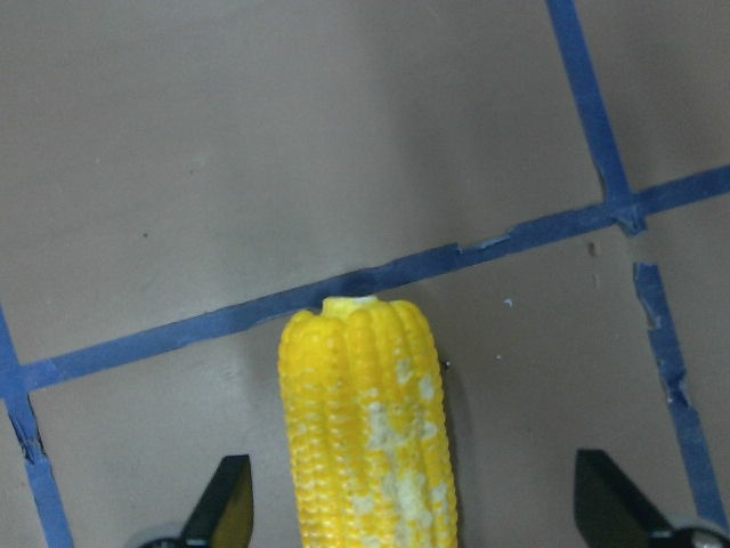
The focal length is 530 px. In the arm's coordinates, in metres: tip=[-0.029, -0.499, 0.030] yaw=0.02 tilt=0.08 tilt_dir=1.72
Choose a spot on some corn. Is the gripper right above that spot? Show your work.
Corn: pixel (358, 364)
Going straight down, the gripper lands at: (409, 465)
Error right in the image ≈ -0.015 m
Error up in the image ≈ 0.033 m
Image right, in the arm's axes = (cos(yaw), sin(yaw)) = (cos(0.02), sin(0.02)) = (1.000, 0.020)
Image up, in the arm's axes = (-sin(yaw), cos(yaw)) = (-0.020, 1.000)
Move = error right * image right + error up * image up = -0.015 * (1.000, 0.020) + 0.033 * (-0.020, 1.000) = (-0.016, 0.033) m
Goal = tip + move = (-0.029, -0.499) + (-0.016, 0.033) = (-0.045, -0.466) m
Distance to move = sqrt((-0.016)^2 + 0.033^2) = 0.037 m
Lined up (within 0.02 m)? 0.037 >= 0.02, so no
